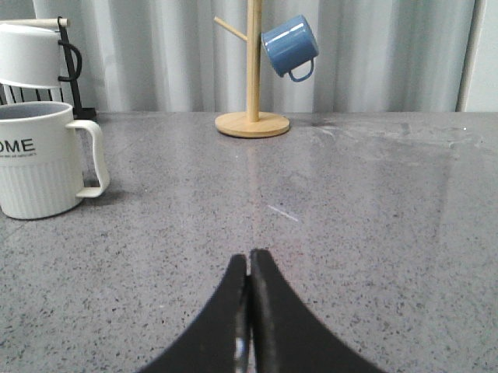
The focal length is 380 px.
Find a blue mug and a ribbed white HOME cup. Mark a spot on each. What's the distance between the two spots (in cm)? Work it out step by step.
Blue mug: pixel (289, 44), depth ≈ 54.6 cm
Ribbed white HOME cup: pixel (40, 165), depth ≈ 34.4 cm
Gap across the image ≈ 30.2 cm
Depth gap = 54.6 - 34.4 = 20.2 cm
Straight-line distance = √(gap across the image² + depth gap²) = √(30.2² + 20.2²) = 36.3 cm
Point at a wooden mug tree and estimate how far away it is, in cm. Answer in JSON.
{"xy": [251, 123], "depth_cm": 63.4}
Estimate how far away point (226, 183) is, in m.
0.43
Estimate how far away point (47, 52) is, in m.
0.58
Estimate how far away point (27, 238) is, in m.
0.33
